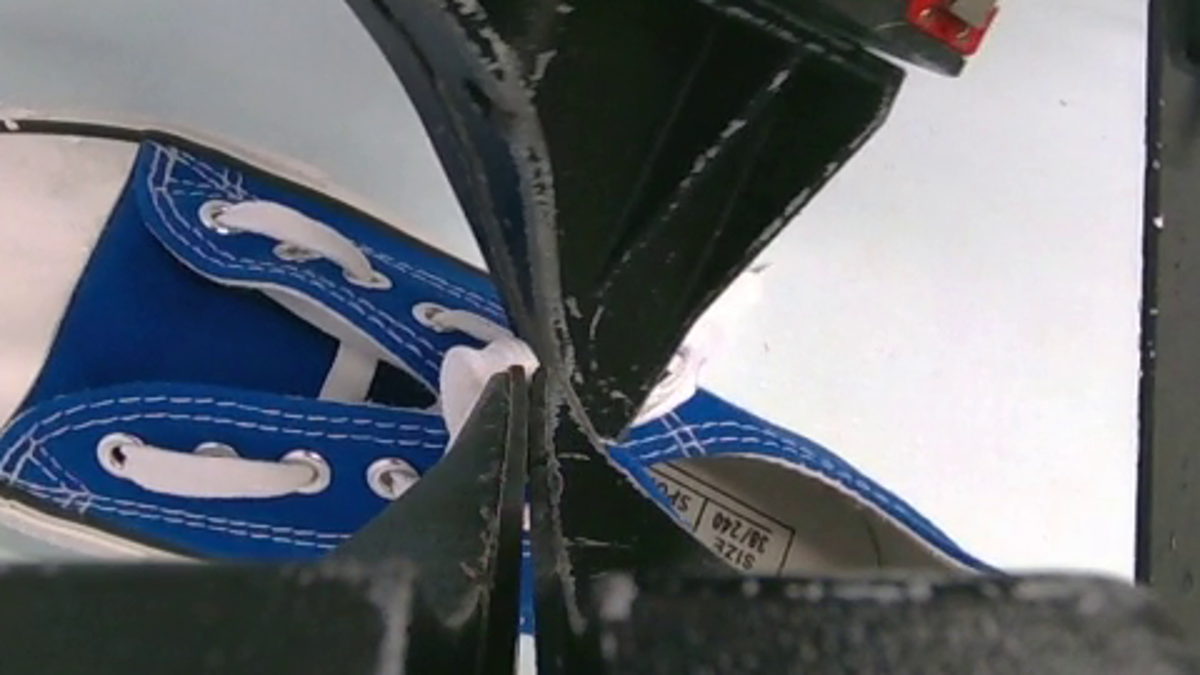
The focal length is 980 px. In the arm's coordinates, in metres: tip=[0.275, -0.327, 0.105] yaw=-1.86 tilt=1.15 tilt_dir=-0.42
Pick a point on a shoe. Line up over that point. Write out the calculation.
Shoe: pixel (138, 341)
Spot straight below the gripper: (422, 451)
Gap right in the picture ≈ -0.062 m
Gap up in the picture ≈ 0.016 m
Picture right, in the arm's axes = (cos(yaw), sin(yaw)) = (cos(-1.86), sin(-1.86)) = (-0.285, -0.958)
Picture up, in the arm's axes = (-sin(yaw), cos(yaw)) = (0.958, -0.285)
Move = gap right × picture right + gap up × picture up = -0.062 × (-0.285, -0.958) + 0.016 × (0.958, -0.285) = (0.033, 0.055) m
Goal = tip + move = (0.275, -0.327) + (0.033, 0.055) = (0.308, -0.272) m
Length of the move = √(0.033² + 0.055²) = 0.064 m
Lined up before moving (within 0.02 m)? 0.064 ≥ 0.02, so no
